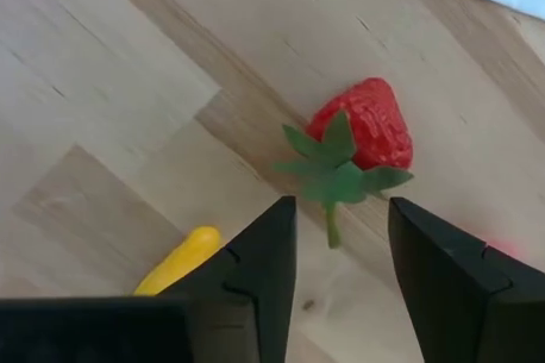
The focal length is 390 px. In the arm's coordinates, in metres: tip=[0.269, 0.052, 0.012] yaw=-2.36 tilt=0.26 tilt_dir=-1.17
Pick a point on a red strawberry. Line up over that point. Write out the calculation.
Red strawberry: pixel (367, 100)
Spot straight below the gripper: (341, 196)
Error right in the picture ≈ 0.007 m
Error up in the picture ≈ 0.031 m
Picture right, in the arm's axes = (cos(yaw), sin(yaw)) = (cos(-2.36), sin(-2.36)) = (-0.710, -0.704)
Picture up, in the arm's axes = (-sin(yaw), cos(yaw)) = (0.704, -0.710)
Move = error right × picture right + error up × picture up = 0.007 × (-0.710, -0.704) + 0.031 × (0.704, -0.710) = (0.017, -0.027) m
Goal = tip + move = (0.269, 0.052) + (0.017, -0.027) = (0.286, 0.025) m
Length of the move = √(0.017² + (-0.027)²) = 0.032 m
Lined up to begin with (within 0.02 m)? 0.032 ≥ 0.02, so no
